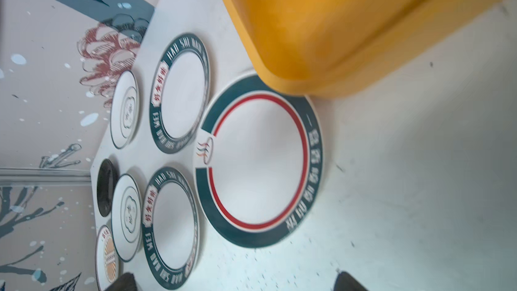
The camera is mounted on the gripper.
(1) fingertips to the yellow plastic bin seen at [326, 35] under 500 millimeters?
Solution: Yes
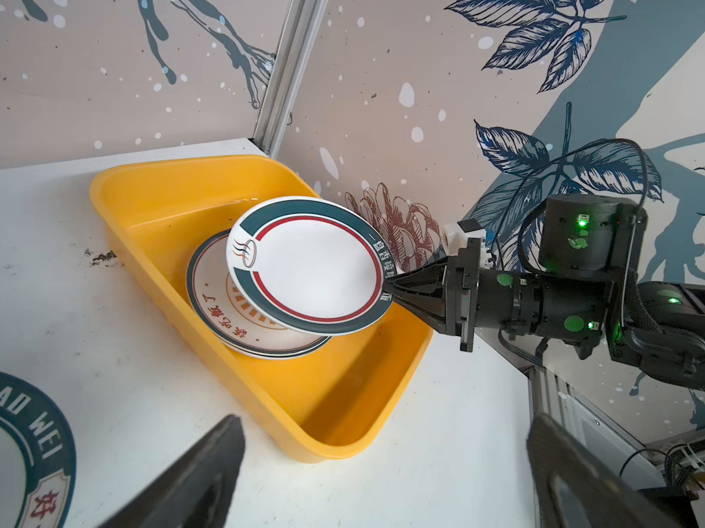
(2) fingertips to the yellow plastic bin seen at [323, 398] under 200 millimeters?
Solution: No
